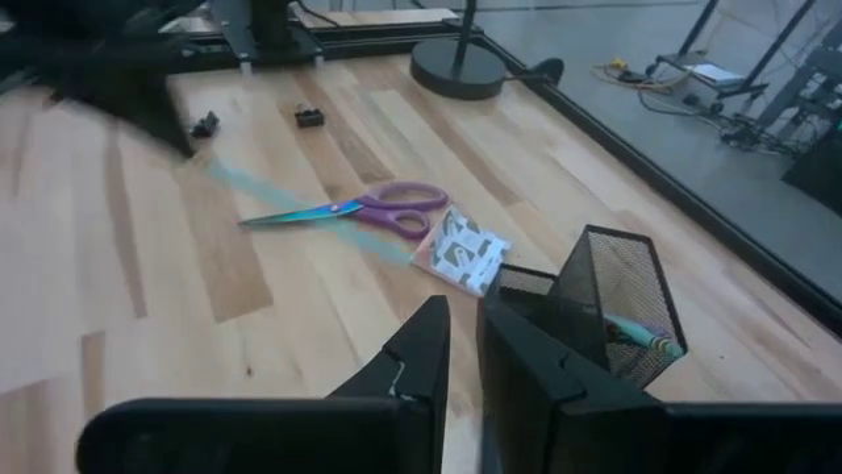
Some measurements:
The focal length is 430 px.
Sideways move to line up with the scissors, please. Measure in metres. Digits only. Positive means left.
+0.057
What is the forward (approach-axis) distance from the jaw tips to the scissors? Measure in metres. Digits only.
0.323
